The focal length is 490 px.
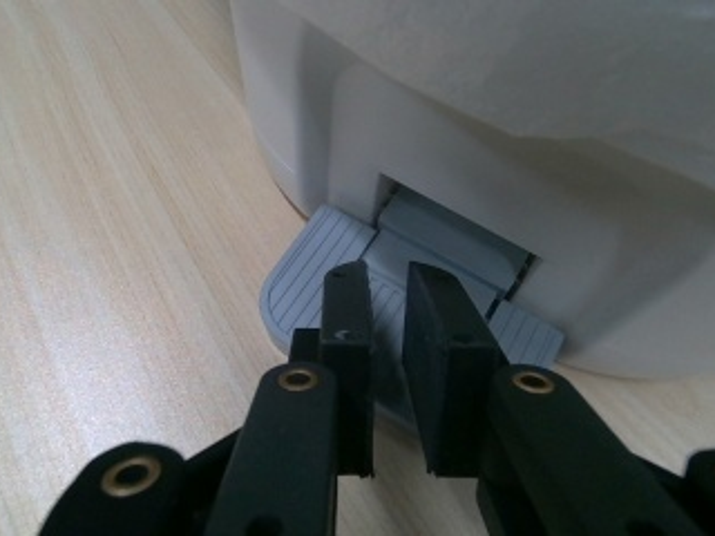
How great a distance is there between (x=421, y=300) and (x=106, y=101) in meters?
0.14

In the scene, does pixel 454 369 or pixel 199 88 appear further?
pixel 199 88

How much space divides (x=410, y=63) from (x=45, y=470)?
0.360 ft

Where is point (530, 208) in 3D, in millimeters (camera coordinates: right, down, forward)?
(32, -11, 90)

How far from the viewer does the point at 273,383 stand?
0.215ft

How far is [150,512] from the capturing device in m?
0.05

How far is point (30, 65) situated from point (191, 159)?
7.4 cm

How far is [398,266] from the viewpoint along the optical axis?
0.10 meters

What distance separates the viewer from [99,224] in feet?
0.44

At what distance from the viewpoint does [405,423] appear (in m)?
0.09

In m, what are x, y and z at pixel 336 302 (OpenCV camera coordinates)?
(-0.004, 0.006, 0.082)

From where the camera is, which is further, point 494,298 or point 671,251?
point 494,298

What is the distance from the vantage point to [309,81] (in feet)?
0.30

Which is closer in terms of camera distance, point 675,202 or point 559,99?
point 559,99

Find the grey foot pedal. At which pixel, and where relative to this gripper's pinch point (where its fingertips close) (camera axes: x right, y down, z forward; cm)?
(311,269), offset (-1.4, -0.6, -1.1)

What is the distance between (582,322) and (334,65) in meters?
0.07

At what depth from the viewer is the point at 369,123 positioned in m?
0.10

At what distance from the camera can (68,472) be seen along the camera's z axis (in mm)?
102
